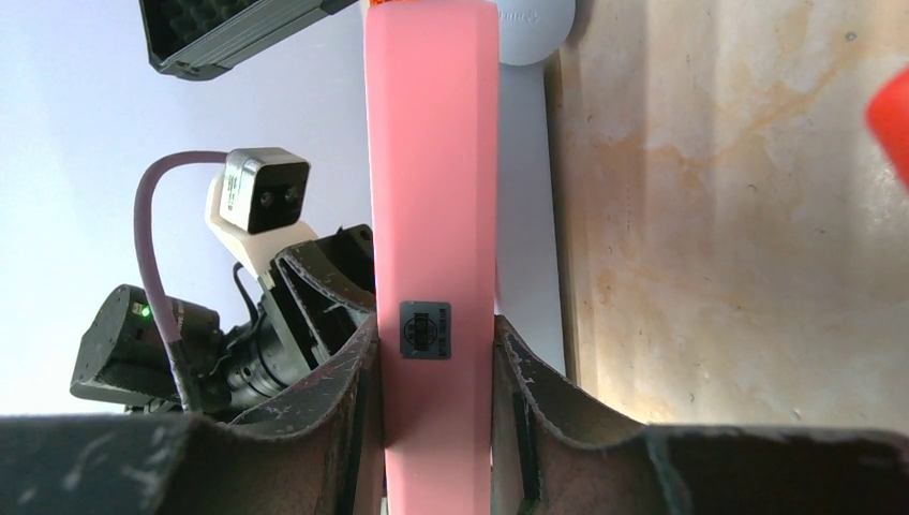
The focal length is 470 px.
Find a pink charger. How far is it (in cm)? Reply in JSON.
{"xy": [430, 37], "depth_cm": 9.8}
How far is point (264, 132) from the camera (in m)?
0.719
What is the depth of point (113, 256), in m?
0.695
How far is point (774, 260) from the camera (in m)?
0.103
